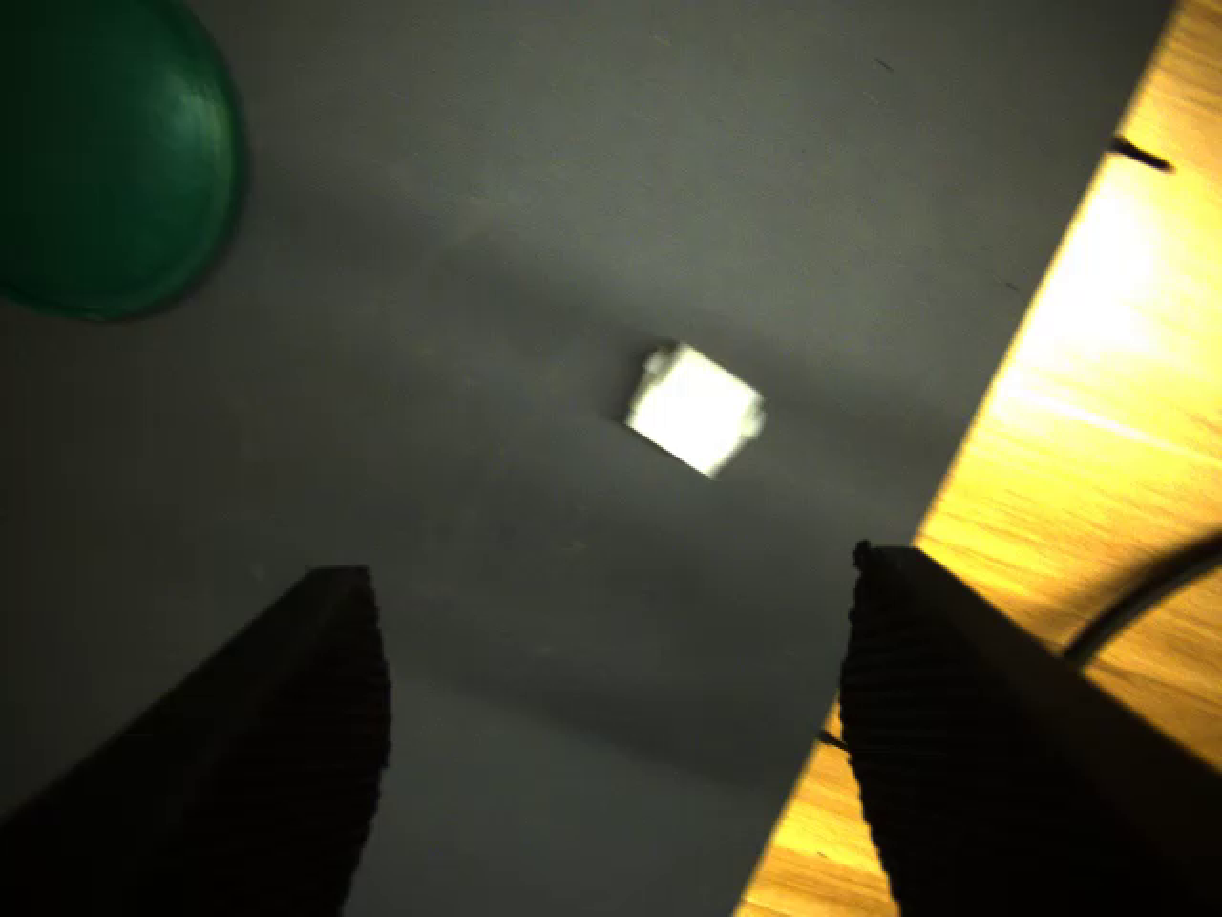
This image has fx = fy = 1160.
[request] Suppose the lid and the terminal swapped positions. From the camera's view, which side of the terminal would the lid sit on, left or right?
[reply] Right
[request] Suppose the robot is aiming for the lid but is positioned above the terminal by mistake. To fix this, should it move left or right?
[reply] Left
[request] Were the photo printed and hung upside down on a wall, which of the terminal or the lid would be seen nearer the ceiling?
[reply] The terminal
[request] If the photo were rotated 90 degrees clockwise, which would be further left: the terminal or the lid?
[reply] The terminal
